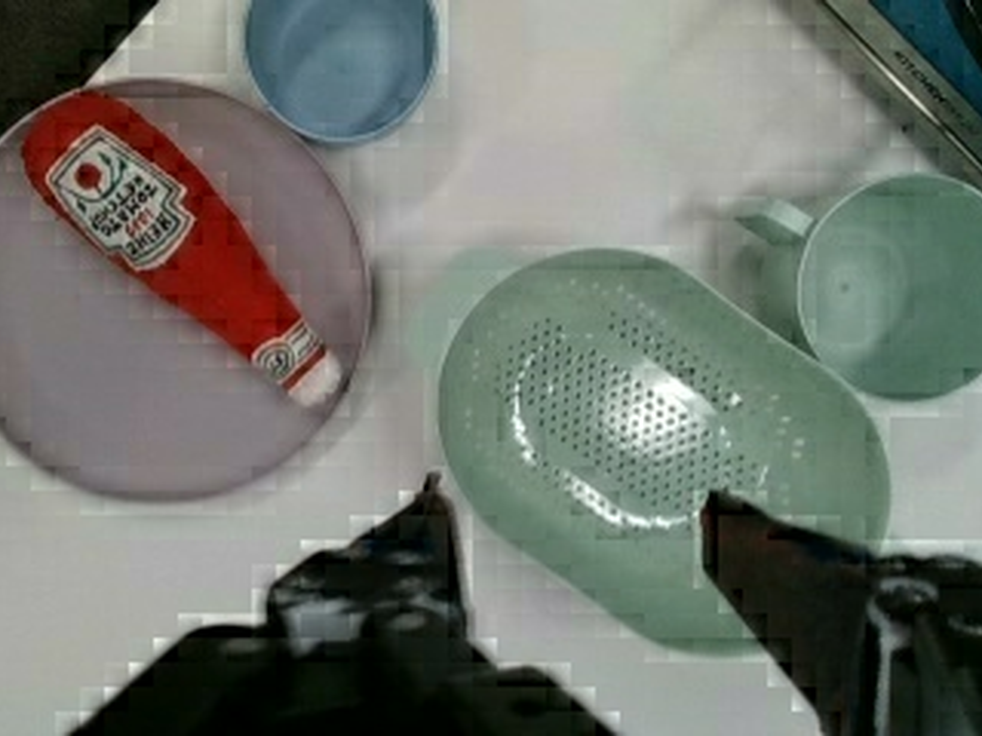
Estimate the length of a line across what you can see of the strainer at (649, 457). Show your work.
Real span ~ 17.9 cm
Endpoints: (564, 576), (749, 320)
Span in pixels = sqrt((749 - 564)**2 + (576 - 320)**2) = 316 px
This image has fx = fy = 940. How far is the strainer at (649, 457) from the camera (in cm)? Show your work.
Depth = focal length * real span / span in pixels = 940 * 17.9 / 316 = 53.2 cm
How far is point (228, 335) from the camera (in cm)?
53.0
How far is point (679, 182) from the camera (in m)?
0.592
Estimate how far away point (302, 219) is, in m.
0.569
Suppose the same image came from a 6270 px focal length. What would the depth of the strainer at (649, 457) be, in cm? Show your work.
Depth = focal length * real span / span in pixels = 6270 * 17.9 / 316 = 355.2 cm
